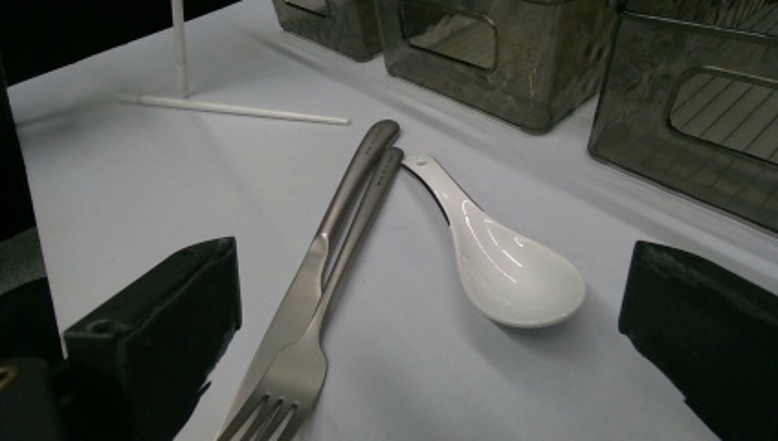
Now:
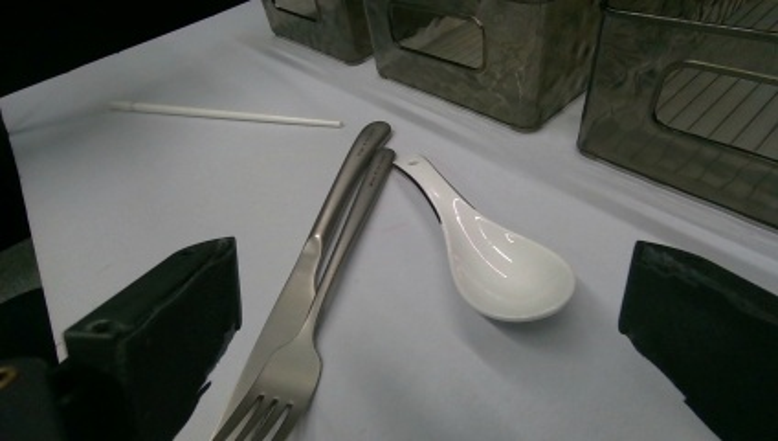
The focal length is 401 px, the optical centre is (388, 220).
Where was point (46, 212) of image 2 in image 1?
[52, 204]
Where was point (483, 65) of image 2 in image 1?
[494, 65]
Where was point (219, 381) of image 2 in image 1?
[220, 381]
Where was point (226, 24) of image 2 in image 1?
[234, 18]
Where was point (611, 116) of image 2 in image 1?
[624, 120]
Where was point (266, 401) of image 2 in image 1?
[272, 401]
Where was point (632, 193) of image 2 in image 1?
[642, 199]
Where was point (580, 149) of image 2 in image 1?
[591, 153]
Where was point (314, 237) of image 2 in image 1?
[321, 236]
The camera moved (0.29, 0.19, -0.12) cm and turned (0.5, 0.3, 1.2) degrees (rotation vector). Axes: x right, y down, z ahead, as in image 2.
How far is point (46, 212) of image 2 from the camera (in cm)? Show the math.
Same point in image 1: (52, 204)
Lens distortion: small
Without the rotation = (52, 204) rotated by (-0.5, -0.3, -1.2) degrees = (48, 215)
Disparity in y = 215 - 212 = 3 px, too small to triangulate
Depth: about 27.8 cm
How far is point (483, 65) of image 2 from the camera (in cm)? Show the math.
Same point in image 1: (494, 65)
Lens distortion: small
Without the rotation = (494, 65) rotated by (-0.5, -0.3, -1.2) degrees = (488, 67)
Disparity in x = 488 - 483 = 5 px, too small to triangulate
Depth: about 23.3 cm
